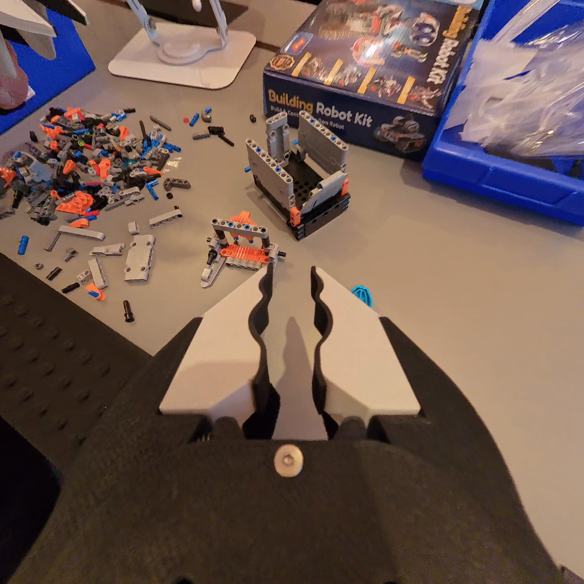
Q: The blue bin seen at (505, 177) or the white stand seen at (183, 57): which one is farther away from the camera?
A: The white stand, by depth.
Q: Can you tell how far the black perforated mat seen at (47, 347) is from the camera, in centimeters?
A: Roughly 22.1 centimeters from the viewpoint.
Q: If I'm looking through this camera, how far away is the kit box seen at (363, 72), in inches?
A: It's about 11.7 inches away.
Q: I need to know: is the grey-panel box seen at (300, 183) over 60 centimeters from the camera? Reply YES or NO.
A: NO
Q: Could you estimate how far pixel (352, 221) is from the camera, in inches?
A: Pixel (352, 221) sits about 11.4 inches away.
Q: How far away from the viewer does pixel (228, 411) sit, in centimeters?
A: Estimated at 6.5 centimeters.
